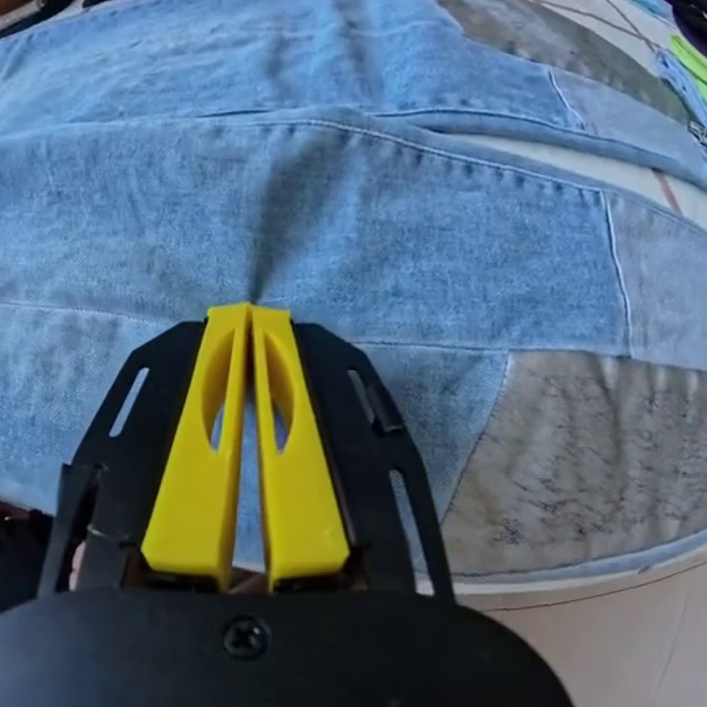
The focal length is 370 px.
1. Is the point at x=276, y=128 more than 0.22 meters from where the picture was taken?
no
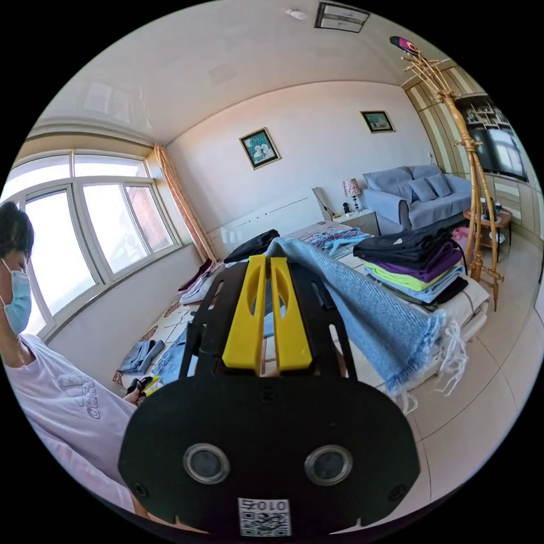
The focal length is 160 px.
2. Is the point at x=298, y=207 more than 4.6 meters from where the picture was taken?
no
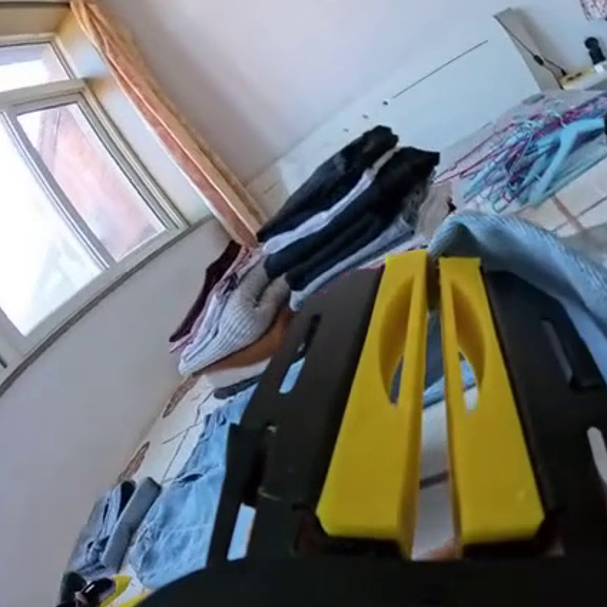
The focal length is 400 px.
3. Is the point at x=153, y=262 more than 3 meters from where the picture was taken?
no
